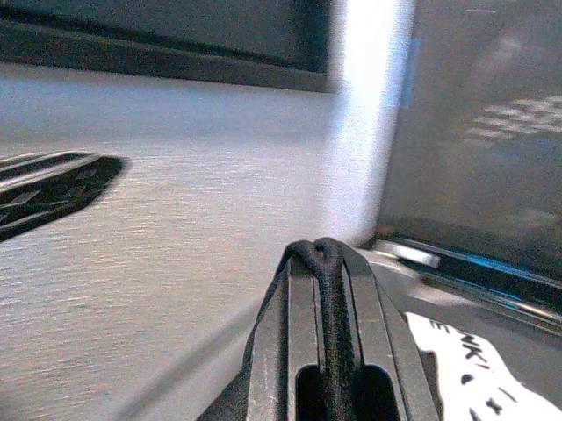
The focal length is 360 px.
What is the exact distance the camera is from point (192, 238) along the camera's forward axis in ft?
1.26

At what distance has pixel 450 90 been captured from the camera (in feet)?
0.99

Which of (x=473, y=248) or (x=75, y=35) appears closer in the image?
(x=75, y=35)

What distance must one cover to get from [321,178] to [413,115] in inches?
9.77

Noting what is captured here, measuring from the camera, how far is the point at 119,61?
0.28 meters

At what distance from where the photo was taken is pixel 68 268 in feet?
0.94

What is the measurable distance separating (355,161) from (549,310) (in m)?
0.34

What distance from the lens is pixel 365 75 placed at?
51.5 centimetres

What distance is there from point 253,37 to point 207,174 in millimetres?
176

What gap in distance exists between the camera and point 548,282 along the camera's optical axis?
0.26m

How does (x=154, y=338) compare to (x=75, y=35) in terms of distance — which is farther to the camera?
(x=154, y=338)

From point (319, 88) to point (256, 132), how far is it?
5.17 inches

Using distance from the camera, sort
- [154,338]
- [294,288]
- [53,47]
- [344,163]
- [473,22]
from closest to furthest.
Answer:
1. [294,288]
2. [53,47]
3. [473,22]
4. [154,338]
5. [344,163]

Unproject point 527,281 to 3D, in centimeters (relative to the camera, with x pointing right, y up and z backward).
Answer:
(18.6, -5.7, -26.7)

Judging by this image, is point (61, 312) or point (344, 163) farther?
point (344, 163)

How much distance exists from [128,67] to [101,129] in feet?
0.17

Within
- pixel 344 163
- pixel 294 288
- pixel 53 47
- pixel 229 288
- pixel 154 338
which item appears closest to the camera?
pixel 294 288

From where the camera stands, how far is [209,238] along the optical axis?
0.40 meters

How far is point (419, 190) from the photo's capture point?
0.33 meters

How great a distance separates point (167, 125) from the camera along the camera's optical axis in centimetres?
32.9

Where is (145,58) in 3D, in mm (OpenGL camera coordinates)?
(-112, 123, -292)

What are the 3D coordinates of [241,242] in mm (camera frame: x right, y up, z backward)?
(-49, -45, -447)
